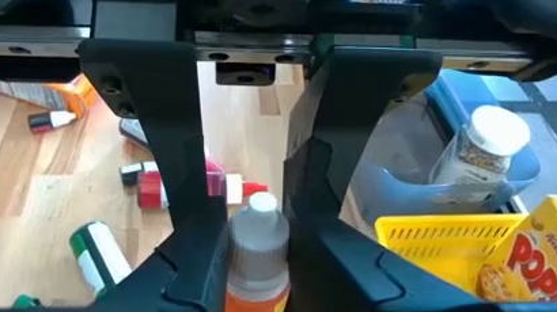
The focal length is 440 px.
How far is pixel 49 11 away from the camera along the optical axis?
115 mm

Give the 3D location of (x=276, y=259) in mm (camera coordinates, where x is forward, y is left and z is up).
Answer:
(100, 1, -23)

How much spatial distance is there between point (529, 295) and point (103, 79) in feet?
1.11

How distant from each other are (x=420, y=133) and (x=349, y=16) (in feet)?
1.39

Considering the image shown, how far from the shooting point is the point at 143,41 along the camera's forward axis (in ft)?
0.34

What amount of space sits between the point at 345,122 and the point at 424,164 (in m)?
0.40

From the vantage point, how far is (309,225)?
0.292 feet

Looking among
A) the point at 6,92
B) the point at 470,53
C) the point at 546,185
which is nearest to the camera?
the point at 470,53

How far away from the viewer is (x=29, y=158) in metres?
0.43

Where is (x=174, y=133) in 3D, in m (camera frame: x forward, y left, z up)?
(0.111, 0.027, 0.006)

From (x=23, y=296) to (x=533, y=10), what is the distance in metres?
0.37

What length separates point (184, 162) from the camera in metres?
0.11

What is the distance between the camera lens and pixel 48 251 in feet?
1.20

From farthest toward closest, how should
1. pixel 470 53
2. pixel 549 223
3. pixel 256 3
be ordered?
pixel 549 223
pixel 470 53
pixel 256 3

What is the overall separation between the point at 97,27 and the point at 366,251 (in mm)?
82

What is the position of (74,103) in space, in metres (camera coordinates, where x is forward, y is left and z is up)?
(0.450, 0.220, 0.056)

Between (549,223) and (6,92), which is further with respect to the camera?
(6,92)

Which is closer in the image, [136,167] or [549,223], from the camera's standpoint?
[549,223]

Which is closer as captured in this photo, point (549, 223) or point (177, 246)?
point (177, 246)

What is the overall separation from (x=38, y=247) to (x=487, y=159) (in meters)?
0.39

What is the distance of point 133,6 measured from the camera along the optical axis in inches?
4.28

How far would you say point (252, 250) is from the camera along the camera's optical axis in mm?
97

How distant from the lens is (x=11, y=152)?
0.43 meters
